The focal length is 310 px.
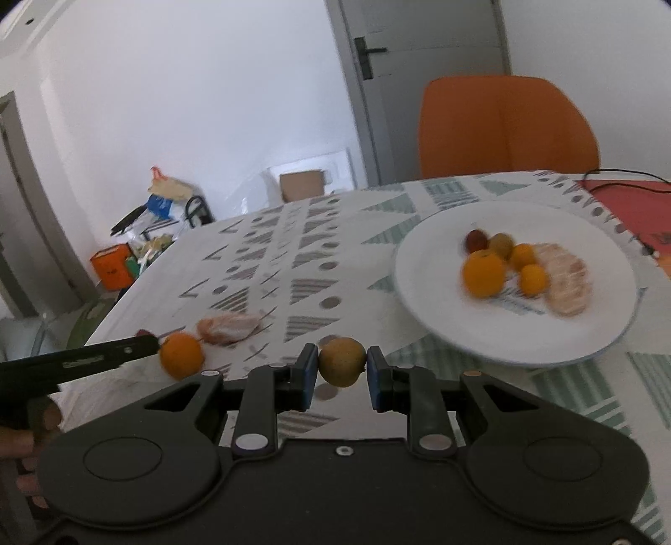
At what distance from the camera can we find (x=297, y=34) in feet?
4.07

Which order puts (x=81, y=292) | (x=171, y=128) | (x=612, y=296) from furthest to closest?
(x=81, y=292), (x=171, y=128), (x=612, y=296)

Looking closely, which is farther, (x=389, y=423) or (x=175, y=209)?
(x=175, y=209)

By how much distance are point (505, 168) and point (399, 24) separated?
44.54 inches

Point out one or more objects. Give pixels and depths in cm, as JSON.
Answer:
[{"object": "plate", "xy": [516, 336], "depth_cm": 20.2}, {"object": "table", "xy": [269, 252], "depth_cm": 39.1}, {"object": "door", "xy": [420, 63], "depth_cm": 128.7}]

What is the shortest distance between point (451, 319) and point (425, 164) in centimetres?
49.0

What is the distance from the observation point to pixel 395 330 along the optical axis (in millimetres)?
241

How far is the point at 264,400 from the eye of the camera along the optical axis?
2.91 inches

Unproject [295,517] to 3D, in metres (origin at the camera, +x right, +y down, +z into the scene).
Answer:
(-0.008, 0.037, 0.038)

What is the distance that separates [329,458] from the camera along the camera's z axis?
0.172ft

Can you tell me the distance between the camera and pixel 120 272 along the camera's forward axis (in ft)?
6.57

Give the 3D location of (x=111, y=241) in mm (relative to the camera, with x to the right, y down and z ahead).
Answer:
(-1909, -295, 2034)

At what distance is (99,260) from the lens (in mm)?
1962

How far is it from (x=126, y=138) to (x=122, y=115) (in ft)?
0.54

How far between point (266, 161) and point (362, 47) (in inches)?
32.83

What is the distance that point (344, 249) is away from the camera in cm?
35.1

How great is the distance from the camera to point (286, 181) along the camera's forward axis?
168.3cm

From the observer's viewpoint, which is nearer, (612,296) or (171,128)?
(612,296)
